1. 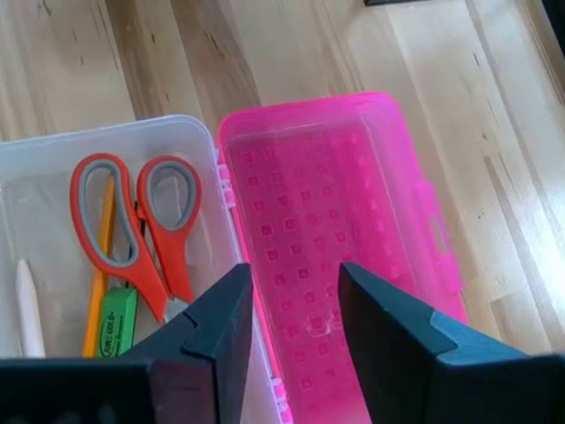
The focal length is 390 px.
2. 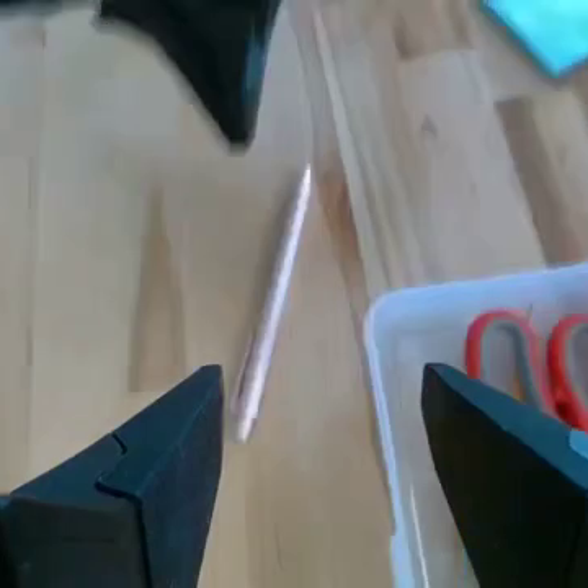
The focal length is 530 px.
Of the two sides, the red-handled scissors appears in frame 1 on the left.
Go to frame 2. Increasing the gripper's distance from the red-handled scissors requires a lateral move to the left.
